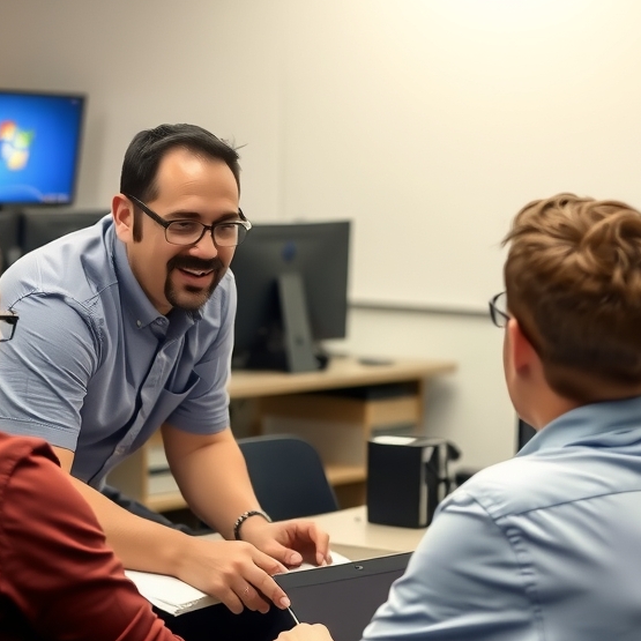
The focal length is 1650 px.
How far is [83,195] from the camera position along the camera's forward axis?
23.5 ft

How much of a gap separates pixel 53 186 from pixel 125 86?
52cm

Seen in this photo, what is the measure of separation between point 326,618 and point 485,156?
397 cm

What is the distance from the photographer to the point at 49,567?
178cm

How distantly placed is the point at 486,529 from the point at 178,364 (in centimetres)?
156

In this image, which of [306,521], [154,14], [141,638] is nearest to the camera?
[141,638]

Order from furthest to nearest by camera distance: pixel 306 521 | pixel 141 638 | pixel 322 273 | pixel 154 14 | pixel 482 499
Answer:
pixel 154 14, pixel 322 273, pixel 306 521, pixel 141 638, pixel 482 499

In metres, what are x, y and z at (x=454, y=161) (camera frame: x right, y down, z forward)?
(0.49, -0.59, 6.10)

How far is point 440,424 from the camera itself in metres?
6.27

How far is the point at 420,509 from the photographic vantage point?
11.2 ft

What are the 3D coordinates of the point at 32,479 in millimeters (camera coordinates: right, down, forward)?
(-306, 170, 1768)

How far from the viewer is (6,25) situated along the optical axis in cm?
732

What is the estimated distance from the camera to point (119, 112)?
22.9 ft

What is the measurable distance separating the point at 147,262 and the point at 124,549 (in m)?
0.58

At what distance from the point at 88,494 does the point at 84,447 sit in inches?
16.5

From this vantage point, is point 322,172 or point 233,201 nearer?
point 233,201

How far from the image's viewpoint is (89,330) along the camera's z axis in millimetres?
2796

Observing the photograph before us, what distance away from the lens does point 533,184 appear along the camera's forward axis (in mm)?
5936

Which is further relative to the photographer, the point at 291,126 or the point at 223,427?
the point at 291,126

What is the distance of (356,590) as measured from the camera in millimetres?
2287

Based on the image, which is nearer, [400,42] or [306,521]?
[306,521]

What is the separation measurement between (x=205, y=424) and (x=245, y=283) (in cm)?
240

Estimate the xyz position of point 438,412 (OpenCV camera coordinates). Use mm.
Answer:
(448, 351, 6268)
